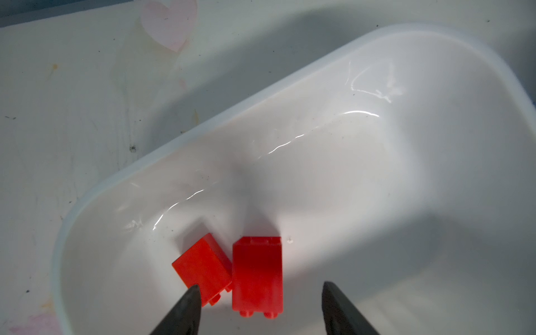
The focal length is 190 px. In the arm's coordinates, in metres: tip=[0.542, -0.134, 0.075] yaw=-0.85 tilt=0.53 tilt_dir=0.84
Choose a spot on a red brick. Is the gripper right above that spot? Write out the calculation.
Red brick: pixel (256, 272)
Going straight down, the gripper lands at: (262, 267)
Offset right in the picture ≈ -0.004 m
Offset up in the picture ≈ -0.003 m
Picture right, in the arm's axes = (cos(yaw), sin(yaw)) = (cos(-0.85), sin(-0.85)) = (0.660, -0.751)
Picture up, in the arm's axes = (-sin(yaw), cos(yaw)) = (0.751, 0.660)
Move = offset right · picture right + offset up · picture up = -0.004 · (0.660, -0.751) + (-0.003) · (0.751, 0.660) = (-0.005, 0.001) m
Goal = tip + move = (0.542, -0.134) + (-0.005, 0.001) = (0.537, -0.133) m
Length of the move = √((-0.005)² + 0.001²) = 0.005 m
Lined up (within 0.02 m)? 0.005 < 0.02, so yes
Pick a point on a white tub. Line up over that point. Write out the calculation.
White tub: pixel (362, 174)
Going straight down, the gripper lands at: (262, 267)
Offset right in the picture ≈ 0.078 m
Offset up in the picture ≈ 0.059 m
Picture right, in the arm's axes = (cos(yaw), sin(yaw)) = (cos(-0.85), sin(-0.85)) = (0.660, -0.751)
Picture up, in the arm's axes = (-sin(yaw), cos(yaw)) = (0.751, 0.660)
Move = offset right · picture right + offset up · picture up = 0.078 · (0.660, -0.751) + 0.059 · (0.751, 0.660) = (0.096, -0.020) m
Goal = tip + move = (0.542, -0.134) + (0.096, -0.020) = (0.638, -0.154) m
Length of the move = √(0.096² + (-0.020)²) = 0.098 m
Lined up before moving (within 0.02 m)? 0.098 ≥ 0.02, so no
